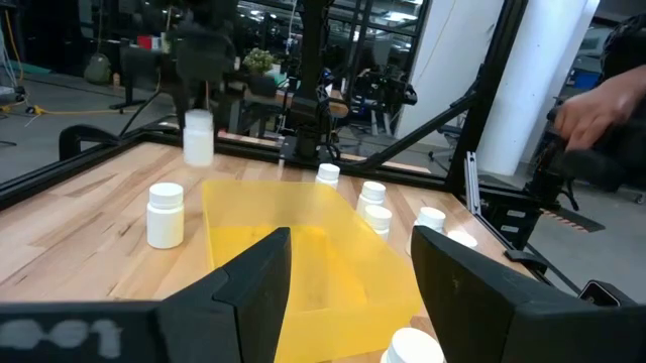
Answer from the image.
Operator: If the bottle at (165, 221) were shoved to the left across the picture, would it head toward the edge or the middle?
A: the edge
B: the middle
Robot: A
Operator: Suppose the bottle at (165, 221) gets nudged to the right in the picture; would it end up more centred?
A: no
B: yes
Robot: B
